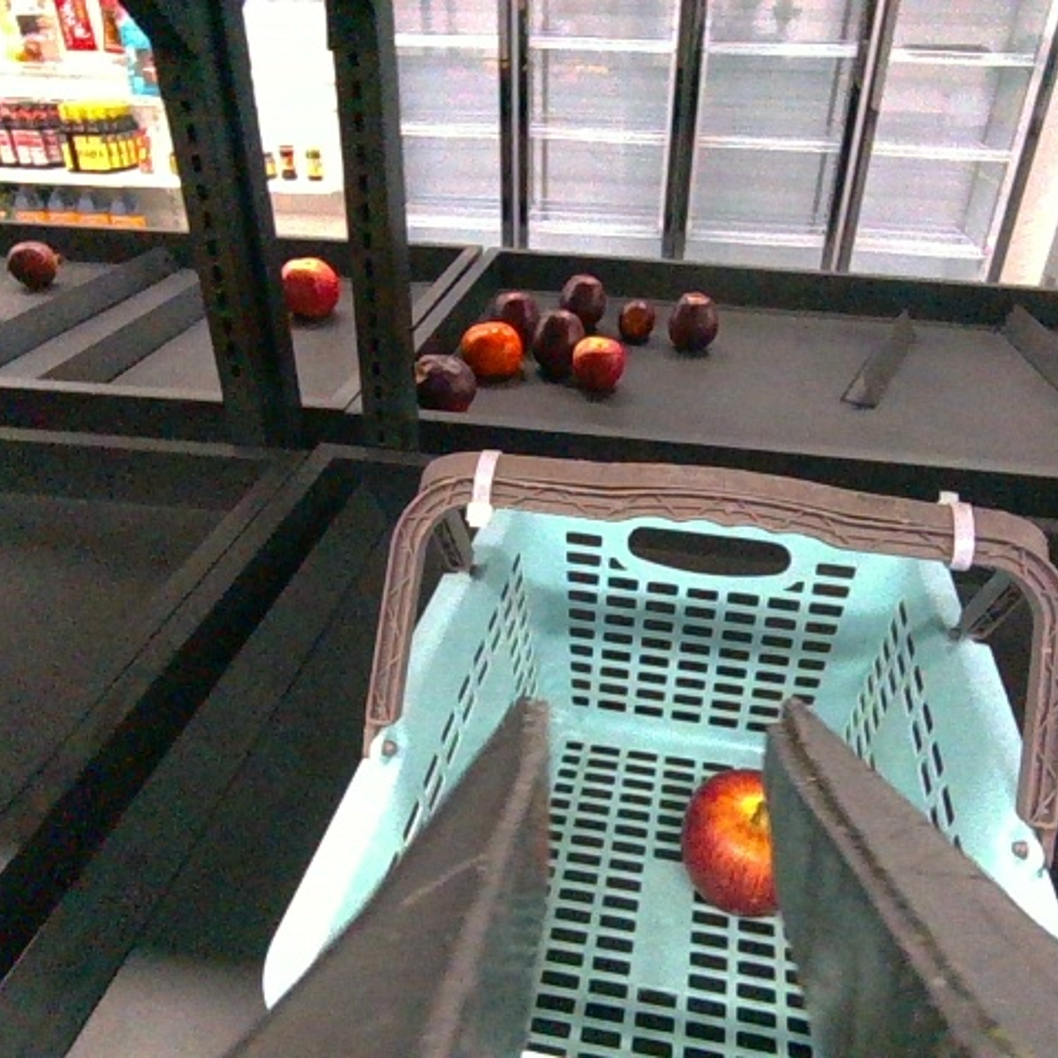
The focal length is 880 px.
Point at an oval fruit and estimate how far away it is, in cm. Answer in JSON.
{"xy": [490, 342], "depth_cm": 122.9}
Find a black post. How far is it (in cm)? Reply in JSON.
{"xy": [201, 38], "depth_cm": 71.8}
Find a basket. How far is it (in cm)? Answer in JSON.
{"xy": [666, 666], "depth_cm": 63.4}
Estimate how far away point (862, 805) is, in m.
0.078
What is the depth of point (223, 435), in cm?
97.4
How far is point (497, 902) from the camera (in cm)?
6.9
